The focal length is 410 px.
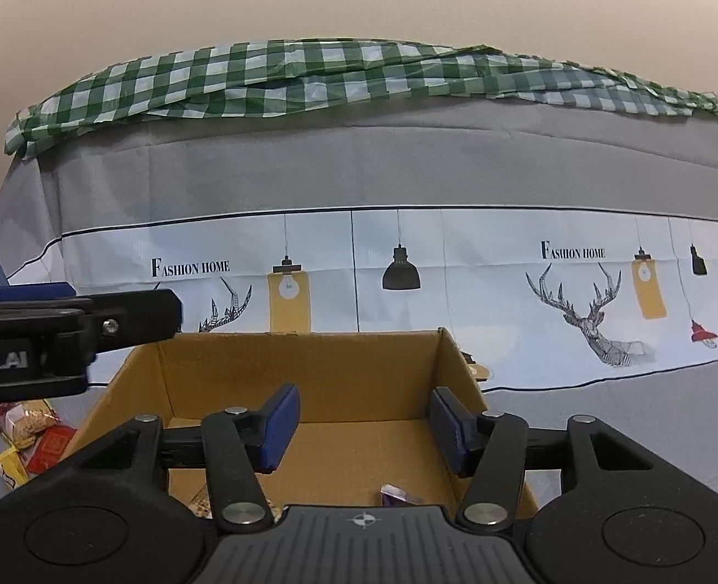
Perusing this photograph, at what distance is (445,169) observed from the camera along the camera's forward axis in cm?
60.0

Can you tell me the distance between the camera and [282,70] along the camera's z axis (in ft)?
1.796

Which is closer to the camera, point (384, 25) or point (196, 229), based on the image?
point (196, 229)

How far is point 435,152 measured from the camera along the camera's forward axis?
59.5 cm

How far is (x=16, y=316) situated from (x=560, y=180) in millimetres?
709

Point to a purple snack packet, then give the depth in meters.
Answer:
(397, 495), 0.297 meters

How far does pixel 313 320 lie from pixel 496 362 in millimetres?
265

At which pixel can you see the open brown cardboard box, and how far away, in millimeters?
(309, 363), 360 millimeters

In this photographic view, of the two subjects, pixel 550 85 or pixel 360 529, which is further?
pixel 550 85

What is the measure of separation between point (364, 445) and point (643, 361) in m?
0.444

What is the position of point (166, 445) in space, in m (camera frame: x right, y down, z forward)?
(-0.044, 0.035, 0.081)

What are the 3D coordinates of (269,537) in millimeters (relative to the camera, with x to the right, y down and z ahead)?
(-13, 35, 51)

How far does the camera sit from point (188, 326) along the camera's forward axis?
0.583m

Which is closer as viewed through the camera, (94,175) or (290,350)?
(290,350)

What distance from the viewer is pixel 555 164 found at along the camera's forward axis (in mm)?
608

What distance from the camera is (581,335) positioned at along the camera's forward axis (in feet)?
1.839

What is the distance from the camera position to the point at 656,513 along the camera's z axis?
0.151ft

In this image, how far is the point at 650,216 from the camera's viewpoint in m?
0.625

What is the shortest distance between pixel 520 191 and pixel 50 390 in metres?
0.654
